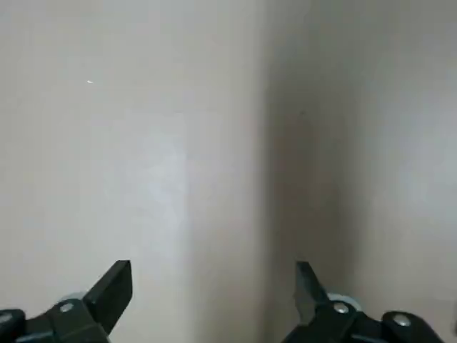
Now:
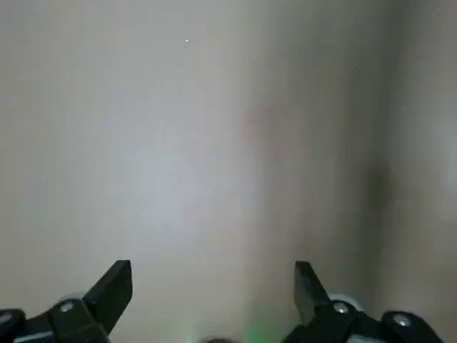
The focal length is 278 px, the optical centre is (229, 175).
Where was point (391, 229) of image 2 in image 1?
hidden
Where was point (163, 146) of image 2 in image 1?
[58, 197]
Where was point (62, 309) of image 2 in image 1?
on the gripper
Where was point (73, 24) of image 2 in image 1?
out of view
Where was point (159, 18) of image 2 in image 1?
[46, 52]
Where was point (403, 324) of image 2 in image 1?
on the gripper
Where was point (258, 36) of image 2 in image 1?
[163, 74]
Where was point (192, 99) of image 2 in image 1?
[89, 146]
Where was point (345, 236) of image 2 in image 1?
[278, 310]
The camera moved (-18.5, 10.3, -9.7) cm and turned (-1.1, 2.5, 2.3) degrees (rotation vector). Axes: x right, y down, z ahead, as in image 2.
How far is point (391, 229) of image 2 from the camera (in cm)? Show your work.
Match in image 1: hidden, so can't triangulate
Estimated depth ≈ 62.6 cm
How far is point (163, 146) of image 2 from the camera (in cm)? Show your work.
Match in image 1: (58, 197)
Lens distortion: small
Without the rotation = (58, 197) rotated by (1.1, -2.5, -2.3) degrees = (42, 199)
Shift in x = 42 − 163 = -121 px
Pixels from centre = 42 − 229 = -187 px
Depth = (focal length × move right − pixels from centre × move ahead) ÷ shift = (278 × (-18.5) − (-187) × (-9.7)) ÷ (-121) = (-5143 − 1813.9) ÷ (-121) = -6956.9 ÷ (-121) = 57.5 cm
